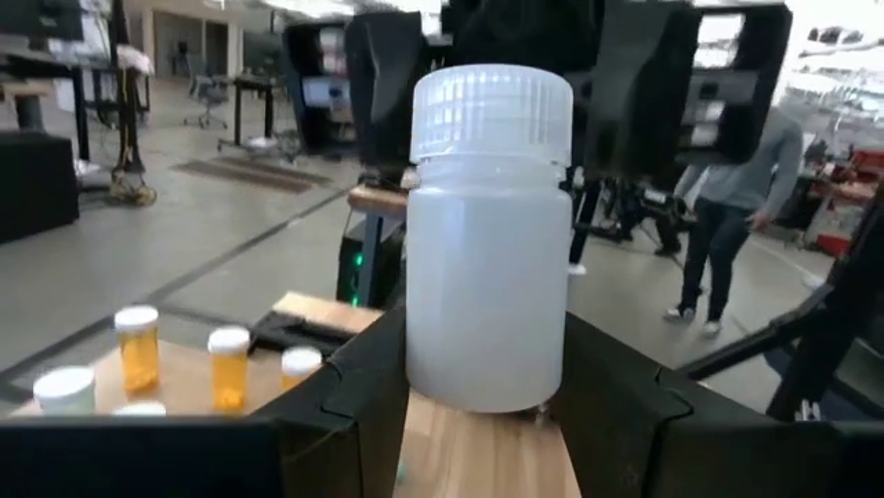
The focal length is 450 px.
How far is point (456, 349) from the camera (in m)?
0.085
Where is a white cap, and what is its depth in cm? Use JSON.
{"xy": [492, 108], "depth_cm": 8.2}
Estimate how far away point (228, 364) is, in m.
0.315
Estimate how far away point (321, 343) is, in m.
0.667
